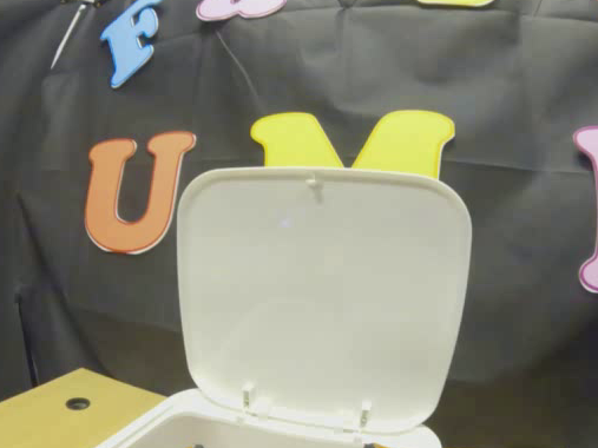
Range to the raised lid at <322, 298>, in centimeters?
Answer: 23.9
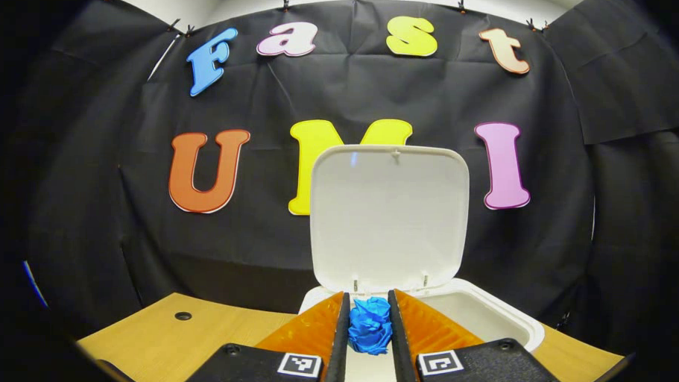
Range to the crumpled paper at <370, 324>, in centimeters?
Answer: 10.7
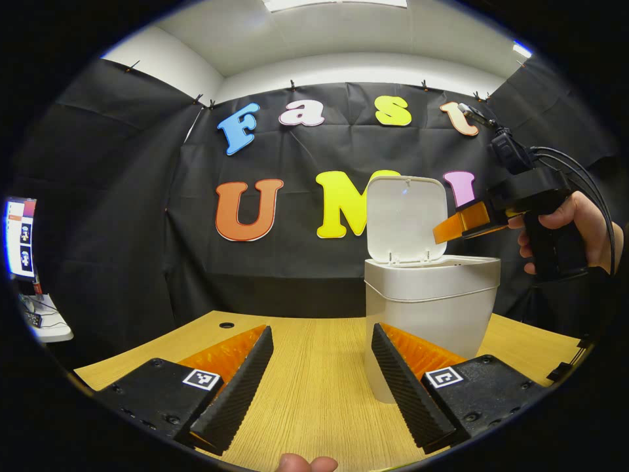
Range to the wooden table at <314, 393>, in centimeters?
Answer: 27.9
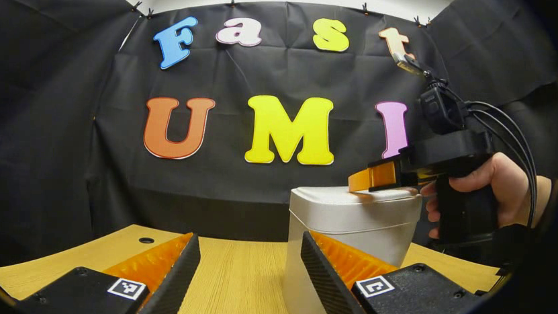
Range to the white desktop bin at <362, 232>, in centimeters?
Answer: 24.3
